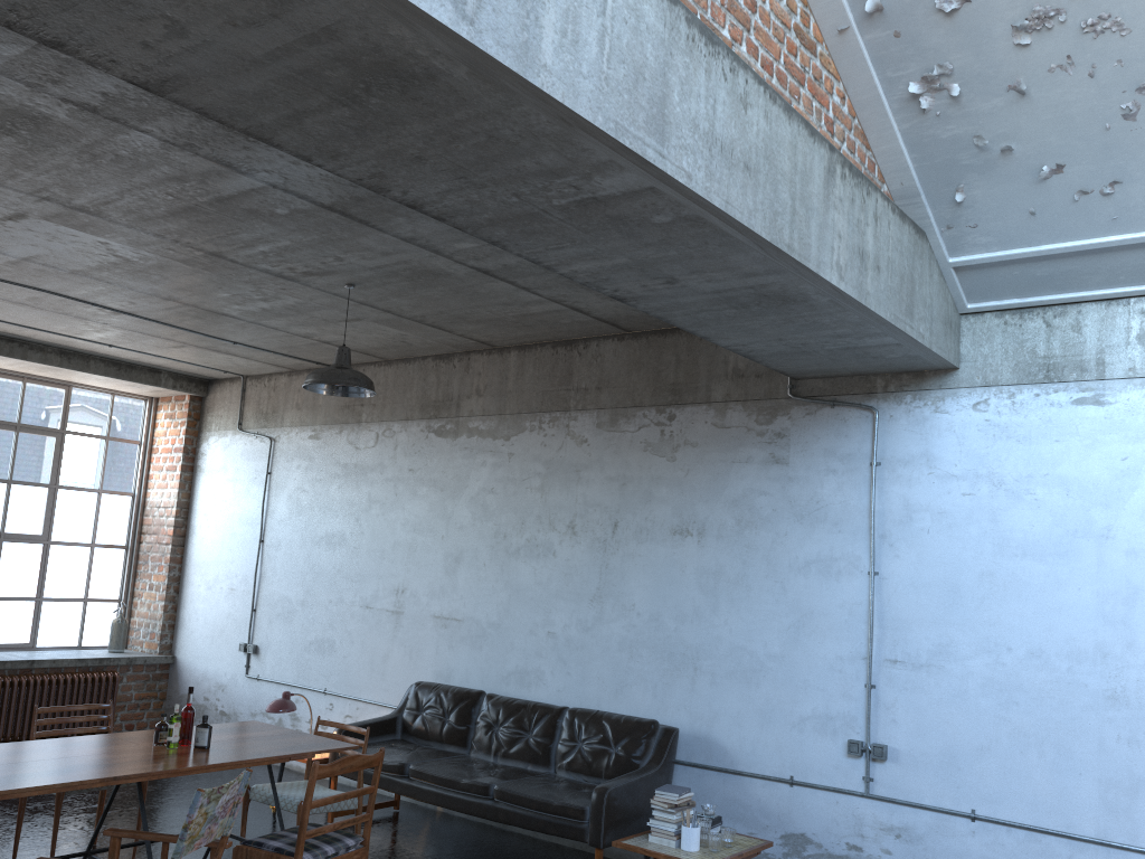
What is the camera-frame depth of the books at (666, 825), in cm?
601.8
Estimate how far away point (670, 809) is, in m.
6.018
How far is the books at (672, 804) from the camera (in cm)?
602.5
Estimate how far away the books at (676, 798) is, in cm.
604.1
